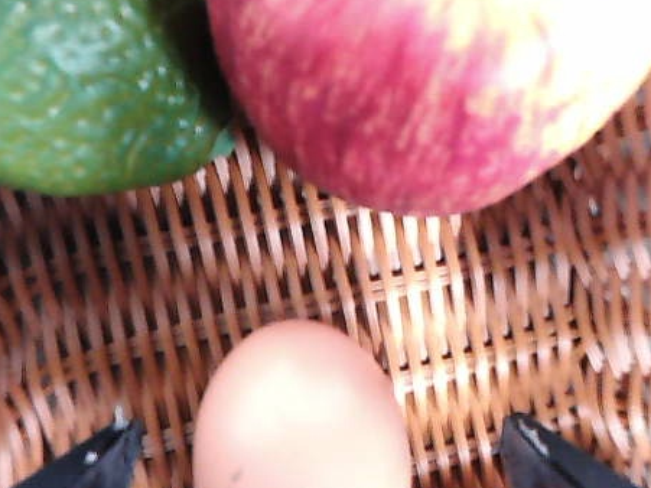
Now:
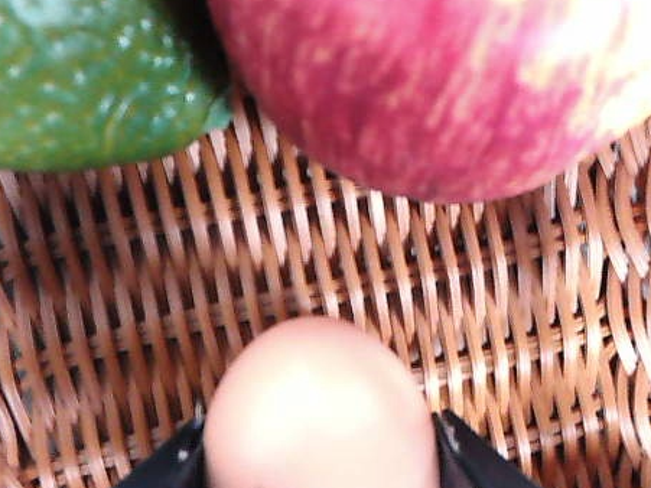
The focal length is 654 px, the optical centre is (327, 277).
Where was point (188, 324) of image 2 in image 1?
[196, 332]
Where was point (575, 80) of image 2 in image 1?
[513, 109]
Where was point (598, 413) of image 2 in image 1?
[571, 409]
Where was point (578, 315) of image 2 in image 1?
[549, 319]
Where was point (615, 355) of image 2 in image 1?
[584, 356]
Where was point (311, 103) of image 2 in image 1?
[302, 131]
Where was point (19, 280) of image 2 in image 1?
[45, 295]
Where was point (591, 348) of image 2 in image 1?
[562, 349]
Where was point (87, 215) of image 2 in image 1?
[105, 236]
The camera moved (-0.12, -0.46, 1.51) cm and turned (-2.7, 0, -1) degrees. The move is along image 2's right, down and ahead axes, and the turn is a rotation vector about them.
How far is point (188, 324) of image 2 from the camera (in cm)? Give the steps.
Same point in image 1: (196, 332)
Lens distortion: small
Corrected for the turn = (196, 332) rotated by (2.7, 0, 1) degrees = (196, 299)
Shift in y = 299 − 324 = -25 px
Pixels from centre = 299 − 277 = 22 px
Depth = (focal length × move down − pixels from centre × move ahead) / shift = (654 × (-0.46) − 22 × 1.51) / (-25) = (-300.84 − 33.22) / (-25) = -334.06 / (-25) = 13.4 cm
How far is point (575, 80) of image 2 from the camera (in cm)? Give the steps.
Same point in image 1: (513, 109)
Lens distortion: small
Corrected for the turn = (513, 109) rotated by (2.7, 0, 1) degrees = (519, 79)
Shift in x = 519 − 575 = -56 px
Pixels from centre = 519 − 327 = 192 px
Depth = (focal length × move right − pixels from centre × move ahead) / shift = (654 × (-0.12) − 192 × 1.51) / (-56) = (-78.48 − 289.92) / (-56) = -368.4 / (-56) = 6.6 cm
